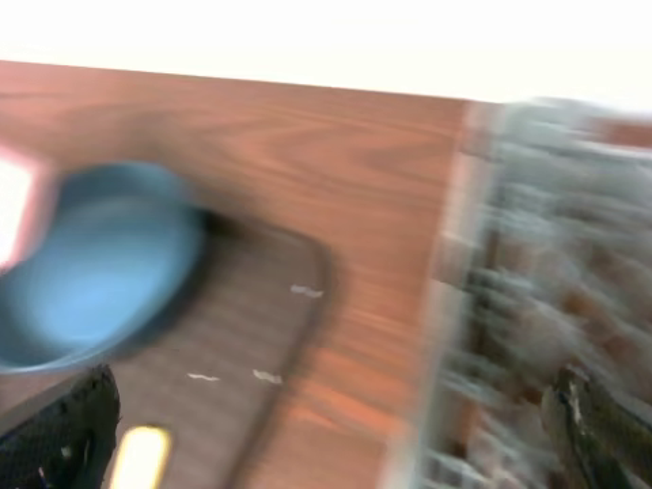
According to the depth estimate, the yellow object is 30 centimeters from the camera.
